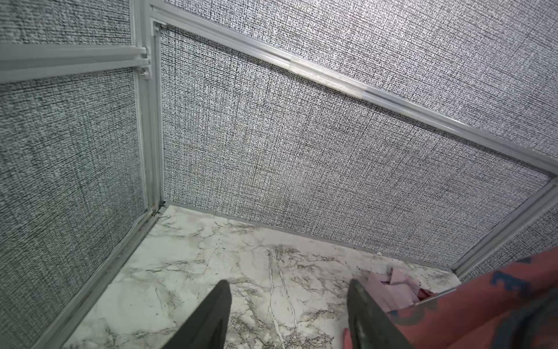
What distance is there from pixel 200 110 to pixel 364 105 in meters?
0.435

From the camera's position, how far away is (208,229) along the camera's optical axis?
0.592 m

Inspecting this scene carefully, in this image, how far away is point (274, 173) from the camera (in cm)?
61.9

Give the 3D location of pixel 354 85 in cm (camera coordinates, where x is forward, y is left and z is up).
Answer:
(47.1, -16.3, 21.2)

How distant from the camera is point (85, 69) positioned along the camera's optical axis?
1.064 feet

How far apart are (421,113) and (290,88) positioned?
0.342 metres

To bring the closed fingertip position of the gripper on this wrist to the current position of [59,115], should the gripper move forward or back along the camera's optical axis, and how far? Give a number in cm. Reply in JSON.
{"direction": "forward", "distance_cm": 22.0}

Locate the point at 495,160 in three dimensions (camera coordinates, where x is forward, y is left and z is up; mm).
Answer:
(595, -640, 52)

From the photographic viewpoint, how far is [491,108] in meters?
0.520

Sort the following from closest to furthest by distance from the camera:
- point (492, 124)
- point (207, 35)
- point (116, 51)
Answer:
point (116, 51) → point (207, 35) → point (492, 124)

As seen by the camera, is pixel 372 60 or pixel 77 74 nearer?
pixel 77 74

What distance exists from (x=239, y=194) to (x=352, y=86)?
0.447 meters

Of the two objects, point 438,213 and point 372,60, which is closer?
point 372,60

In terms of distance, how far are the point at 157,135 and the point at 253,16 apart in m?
0.381

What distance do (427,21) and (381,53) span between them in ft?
0.341

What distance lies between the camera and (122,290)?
409 millimetres

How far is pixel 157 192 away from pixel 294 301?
510 millimetres

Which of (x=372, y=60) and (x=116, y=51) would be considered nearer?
(x=116, y=51)

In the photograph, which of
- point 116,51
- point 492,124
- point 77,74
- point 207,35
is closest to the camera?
point 77,74

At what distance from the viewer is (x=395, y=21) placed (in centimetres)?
42.7

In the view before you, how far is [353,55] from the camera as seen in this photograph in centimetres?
46.0

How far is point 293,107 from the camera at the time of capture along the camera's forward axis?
0.518 m

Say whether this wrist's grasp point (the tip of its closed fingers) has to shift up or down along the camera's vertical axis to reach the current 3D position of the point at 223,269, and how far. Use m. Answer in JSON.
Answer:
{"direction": "down", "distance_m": 0.171}

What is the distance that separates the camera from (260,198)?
66.1cm

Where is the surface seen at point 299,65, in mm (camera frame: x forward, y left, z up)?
(444, -30, 242)

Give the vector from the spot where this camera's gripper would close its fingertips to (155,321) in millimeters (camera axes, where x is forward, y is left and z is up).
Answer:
(293, 262, -213)

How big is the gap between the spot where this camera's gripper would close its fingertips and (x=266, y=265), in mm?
502
